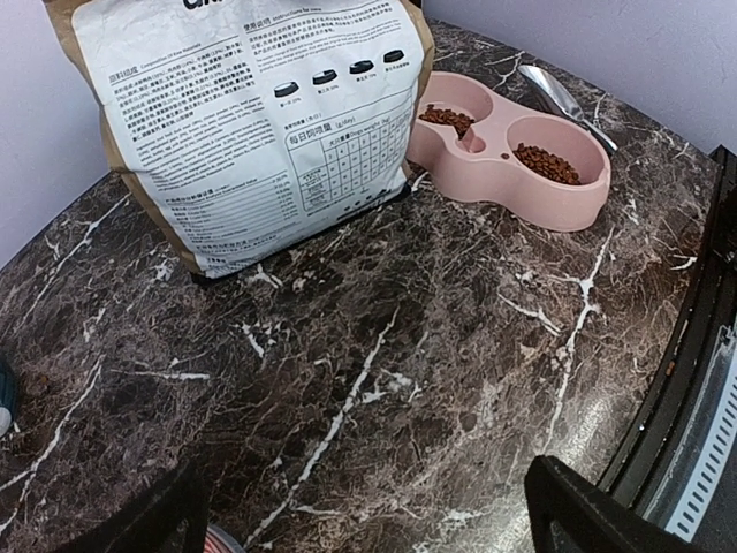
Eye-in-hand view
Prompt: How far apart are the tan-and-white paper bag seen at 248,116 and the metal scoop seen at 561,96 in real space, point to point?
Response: 435 millimeters.

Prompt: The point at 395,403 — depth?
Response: 315 millimeters.

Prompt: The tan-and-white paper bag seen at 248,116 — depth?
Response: 251 millimeters.

